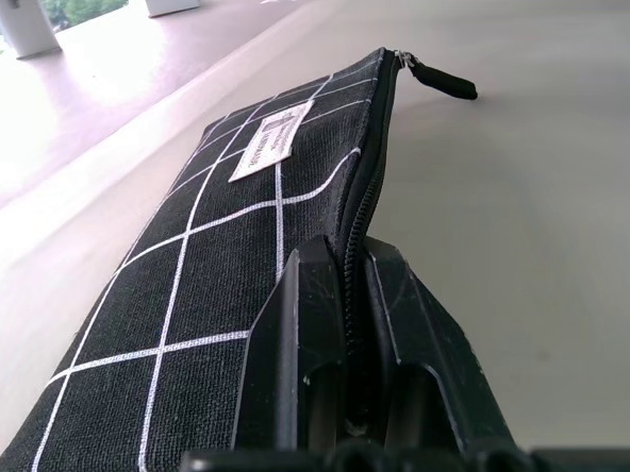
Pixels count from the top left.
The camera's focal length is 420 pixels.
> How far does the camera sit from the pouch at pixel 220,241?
131 millimetres or so.
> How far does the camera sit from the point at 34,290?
187 millimetres or so.
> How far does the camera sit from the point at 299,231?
118 millimetres or so.
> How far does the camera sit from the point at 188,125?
292 millimetres or so.
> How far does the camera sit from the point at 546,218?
173 millimetres or so.
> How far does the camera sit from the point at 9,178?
269 millimetres or so.
